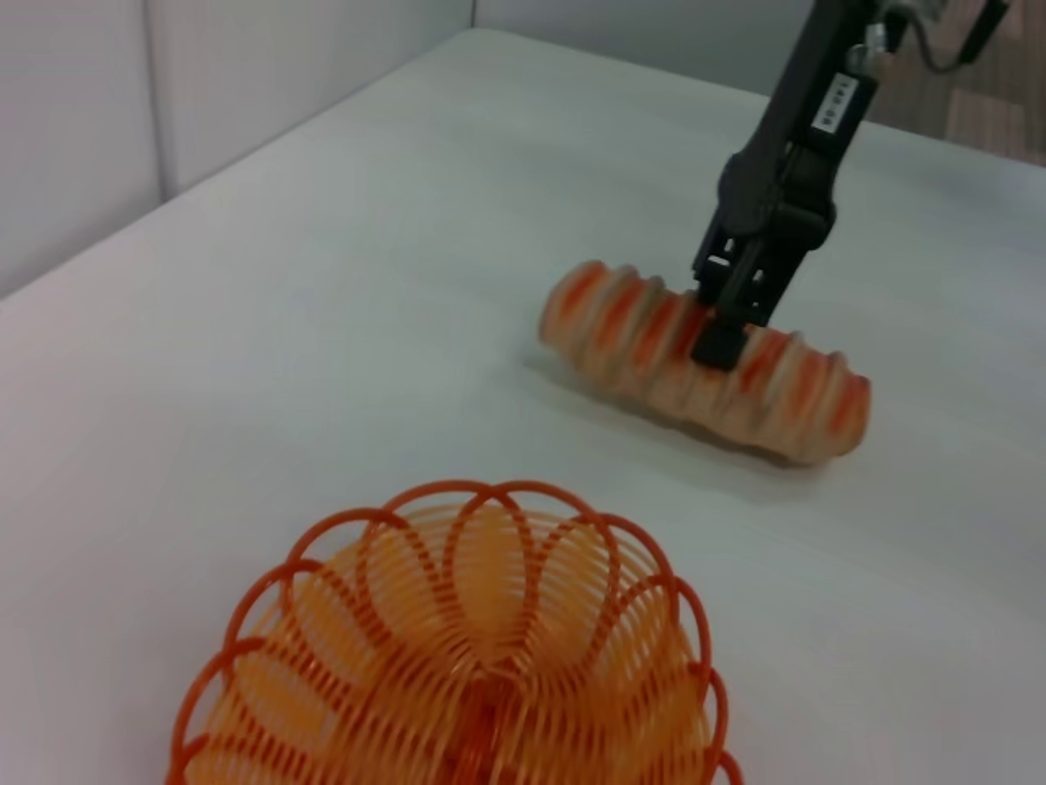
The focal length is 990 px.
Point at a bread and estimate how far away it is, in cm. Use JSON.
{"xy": [793, 401], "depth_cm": 38.2}
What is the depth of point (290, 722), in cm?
25.9
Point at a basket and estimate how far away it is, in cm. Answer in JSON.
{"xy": [492, 638], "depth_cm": 30.1}
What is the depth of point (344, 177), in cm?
57.1
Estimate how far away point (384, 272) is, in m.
0.493
